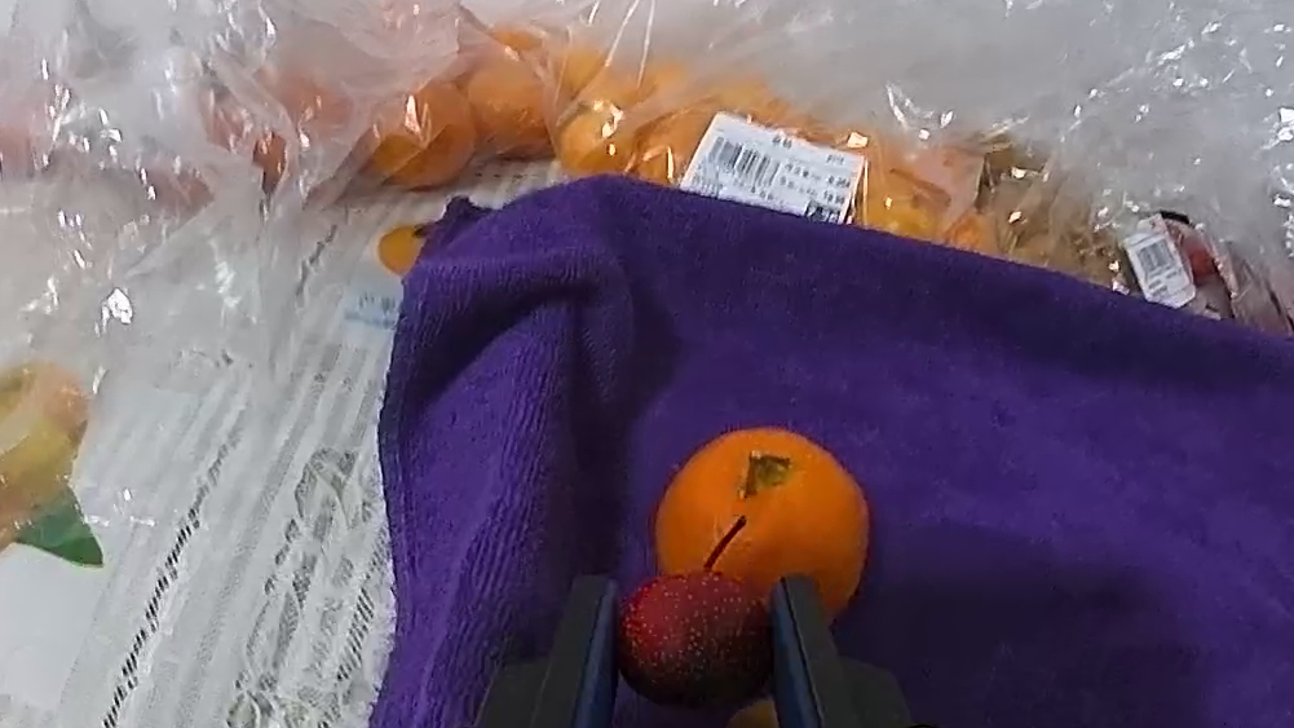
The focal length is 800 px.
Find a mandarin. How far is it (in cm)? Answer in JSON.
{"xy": [763, 517], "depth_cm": 14.3}
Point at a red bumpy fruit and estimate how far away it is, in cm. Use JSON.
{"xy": [696, 640], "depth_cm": 11.1}
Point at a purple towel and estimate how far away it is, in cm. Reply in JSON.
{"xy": [1028, 406], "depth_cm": 23.7}
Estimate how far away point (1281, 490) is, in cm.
23.2
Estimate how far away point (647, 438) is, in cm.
19.6
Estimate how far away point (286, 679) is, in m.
0.137
